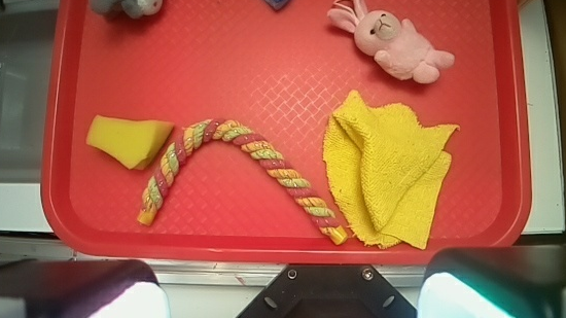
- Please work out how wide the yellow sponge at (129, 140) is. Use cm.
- 4 centimeters
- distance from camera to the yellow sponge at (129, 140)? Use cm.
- 28 centimeters
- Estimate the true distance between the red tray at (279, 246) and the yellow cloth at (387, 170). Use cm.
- 11 centimeters
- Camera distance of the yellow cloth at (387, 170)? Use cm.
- 28 centimeters
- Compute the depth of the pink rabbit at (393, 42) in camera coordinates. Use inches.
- 11 inches
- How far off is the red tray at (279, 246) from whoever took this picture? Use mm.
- 290 millimeters
